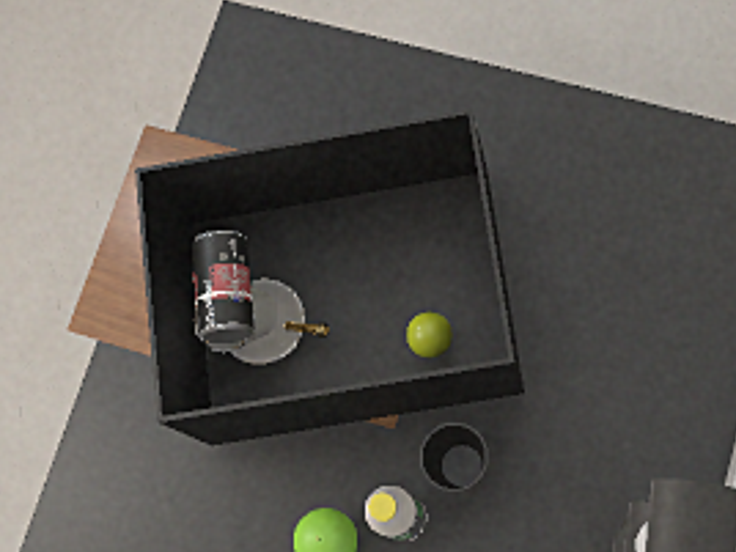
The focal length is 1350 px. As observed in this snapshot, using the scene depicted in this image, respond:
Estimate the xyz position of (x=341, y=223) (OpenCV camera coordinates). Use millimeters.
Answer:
(-34, -68, 1769)

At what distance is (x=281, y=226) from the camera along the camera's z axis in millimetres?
1781

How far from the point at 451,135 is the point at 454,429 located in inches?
13.75

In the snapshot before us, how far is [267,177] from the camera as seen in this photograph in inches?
65.59

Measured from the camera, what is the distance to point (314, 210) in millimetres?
1780

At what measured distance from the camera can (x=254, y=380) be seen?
173.7cm

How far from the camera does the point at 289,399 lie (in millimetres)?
1500

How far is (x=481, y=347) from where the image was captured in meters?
1.700

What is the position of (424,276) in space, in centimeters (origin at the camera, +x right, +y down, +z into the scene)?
(7.3, 0.0, 173.4)

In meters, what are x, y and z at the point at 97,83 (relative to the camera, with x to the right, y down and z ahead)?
(-0.526, -0.375, 2.669)

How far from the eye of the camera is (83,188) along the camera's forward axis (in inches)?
103.13

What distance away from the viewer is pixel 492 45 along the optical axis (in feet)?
8.386

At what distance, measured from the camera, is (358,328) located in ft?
5.681

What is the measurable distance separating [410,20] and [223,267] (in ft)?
3.737
